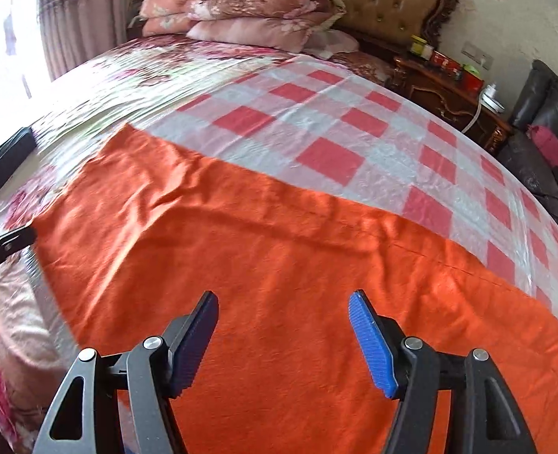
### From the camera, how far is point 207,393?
11.0 cm

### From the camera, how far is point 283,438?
9.8 cm

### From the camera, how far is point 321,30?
83.9 cm

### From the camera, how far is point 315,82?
34.1 cm

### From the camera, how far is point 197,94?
51.9 cm

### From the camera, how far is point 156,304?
13.6 cm

